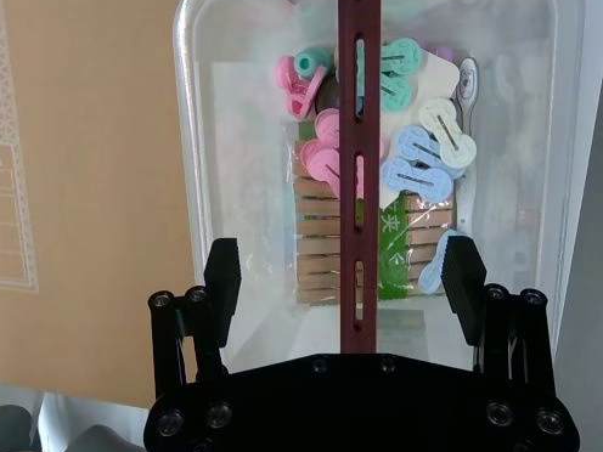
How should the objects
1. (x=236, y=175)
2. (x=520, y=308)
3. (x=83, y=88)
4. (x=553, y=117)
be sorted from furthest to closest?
(x=83, y=88) > (x=236, y=175) > (x=553, y=117) > (x=520, y=308)

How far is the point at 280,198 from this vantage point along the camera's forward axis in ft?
1.27

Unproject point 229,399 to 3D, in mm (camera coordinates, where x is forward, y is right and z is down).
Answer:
(117, -17, 42)

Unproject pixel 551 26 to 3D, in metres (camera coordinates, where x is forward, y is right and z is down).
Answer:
(0.199, 0.108, -0.086)

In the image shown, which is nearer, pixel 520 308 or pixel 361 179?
pixel 520 308

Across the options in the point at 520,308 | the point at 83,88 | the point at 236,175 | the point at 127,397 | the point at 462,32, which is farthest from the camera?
the point at 127,397

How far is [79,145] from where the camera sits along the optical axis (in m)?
0.48

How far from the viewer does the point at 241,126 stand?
370 millimetres

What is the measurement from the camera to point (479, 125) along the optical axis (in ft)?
1.15

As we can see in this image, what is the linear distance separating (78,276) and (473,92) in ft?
1.45

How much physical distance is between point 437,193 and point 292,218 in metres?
0.12

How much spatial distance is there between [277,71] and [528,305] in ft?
0.85

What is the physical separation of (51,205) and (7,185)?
0.06m

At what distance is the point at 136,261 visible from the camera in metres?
0.51

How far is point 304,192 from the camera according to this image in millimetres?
363

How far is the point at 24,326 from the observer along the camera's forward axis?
0.57 m

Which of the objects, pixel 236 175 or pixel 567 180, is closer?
pixel 567 180

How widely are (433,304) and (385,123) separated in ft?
0.49

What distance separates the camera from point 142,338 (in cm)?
53.1

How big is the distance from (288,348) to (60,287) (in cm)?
30.4

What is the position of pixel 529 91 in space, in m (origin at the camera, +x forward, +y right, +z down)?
(0.324, 0.159, -0.094)

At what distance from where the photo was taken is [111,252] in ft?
1.67
